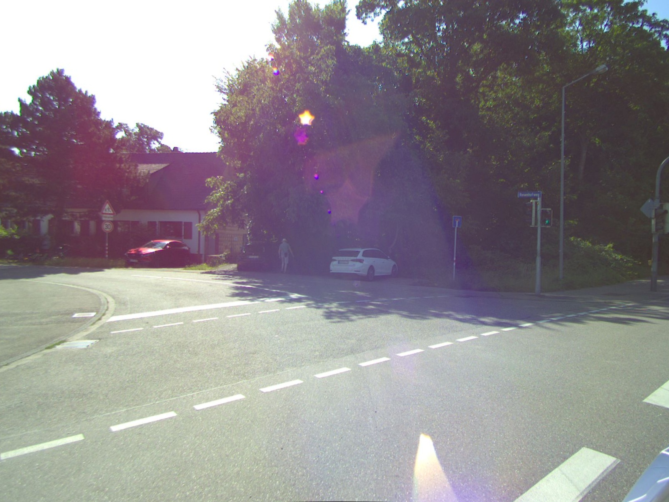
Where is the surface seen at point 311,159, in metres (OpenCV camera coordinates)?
(-1.07, -4.11, 19.36)

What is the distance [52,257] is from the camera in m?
24.0

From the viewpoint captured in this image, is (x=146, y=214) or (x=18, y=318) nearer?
(x=18, y=318)

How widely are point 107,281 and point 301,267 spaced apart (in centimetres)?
1097

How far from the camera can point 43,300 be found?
1016 centimetres

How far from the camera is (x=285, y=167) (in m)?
19.5

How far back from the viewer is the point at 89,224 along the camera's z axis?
30470 millimetres

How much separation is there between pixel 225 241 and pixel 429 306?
2223cm

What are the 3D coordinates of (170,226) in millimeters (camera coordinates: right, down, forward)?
(-11553, -1655, 29544)

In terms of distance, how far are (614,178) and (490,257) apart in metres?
12.4

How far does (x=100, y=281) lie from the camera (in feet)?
47.1

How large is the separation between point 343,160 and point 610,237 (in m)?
18.2

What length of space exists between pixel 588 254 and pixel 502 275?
24.4 feet

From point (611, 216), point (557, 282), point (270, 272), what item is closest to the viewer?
point (557, 282)

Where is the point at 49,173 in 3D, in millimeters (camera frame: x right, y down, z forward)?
(-16129, -4208, 23811)

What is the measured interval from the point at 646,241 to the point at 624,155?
5685 millimetres

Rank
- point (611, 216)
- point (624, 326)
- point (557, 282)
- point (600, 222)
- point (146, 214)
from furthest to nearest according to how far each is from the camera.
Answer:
point (146, 214) > point (600, 222) > point (611, 216) > point (557, 282) > point (624, 326)

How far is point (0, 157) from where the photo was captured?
23.4m

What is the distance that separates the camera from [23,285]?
1298 centimetres

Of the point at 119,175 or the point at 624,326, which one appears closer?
the point at 624,326

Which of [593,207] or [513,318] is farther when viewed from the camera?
[593,207]

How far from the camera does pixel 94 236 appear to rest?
2744cm

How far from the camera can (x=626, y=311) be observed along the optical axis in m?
9.90
